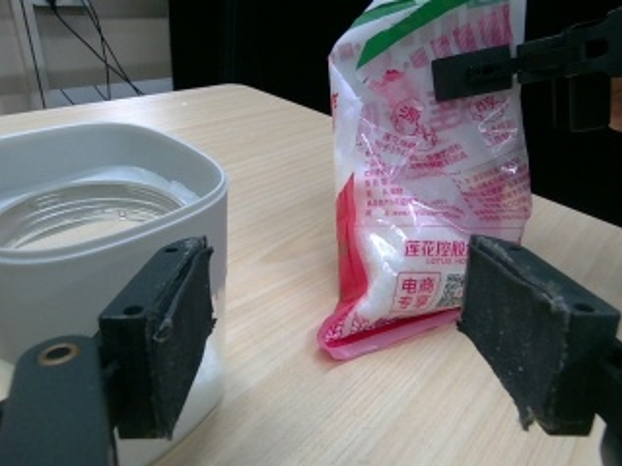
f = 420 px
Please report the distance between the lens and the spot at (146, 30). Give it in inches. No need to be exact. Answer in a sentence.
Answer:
By my estimate, the spot at (146, 30) is 64 in from the camera.
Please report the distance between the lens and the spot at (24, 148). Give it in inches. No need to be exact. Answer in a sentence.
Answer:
By my estimate, the spot at (24, 148) is 5 in from the camera.
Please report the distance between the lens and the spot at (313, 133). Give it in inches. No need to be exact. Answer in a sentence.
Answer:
By my estimate, the spot at (313, 133) is 19 in from the camera.
